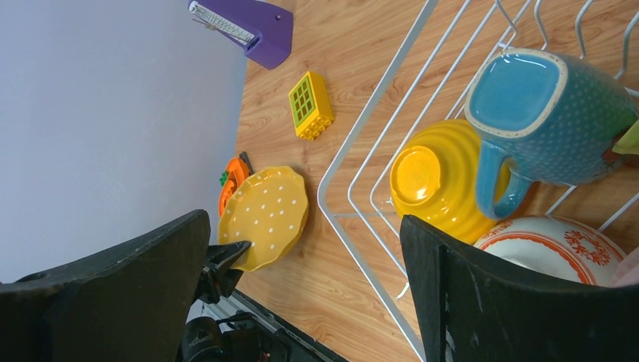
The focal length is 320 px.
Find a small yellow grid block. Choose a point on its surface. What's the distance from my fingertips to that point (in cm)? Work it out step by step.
Where the fingertips would meet: at (303, 218), depth: about 14.9 cm
Small yellow grid block: at (313, 117), depth: about 51.2 cm
Forward = object depth - fingertip depth = 51.2 - 14.9 = 36.3 cm
Right of the fingertips: about 0.2 cm
Down from the fingertips: about -11.6 cm
Distance = sqrt(forward^2 + right^2 + down^2) = sqrt(36.3^2 + 0.2^2 + (-11.6)^2) = 38.1 cm
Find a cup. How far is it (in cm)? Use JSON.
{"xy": [551, 111], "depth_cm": 16.5}
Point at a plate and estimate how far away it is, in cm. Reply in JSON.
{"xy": [262, 219], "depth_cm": 57.6}
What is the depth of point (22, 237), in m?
0.619
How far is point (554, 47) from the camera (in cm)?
28.5
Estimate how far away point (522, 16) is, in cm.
31.2
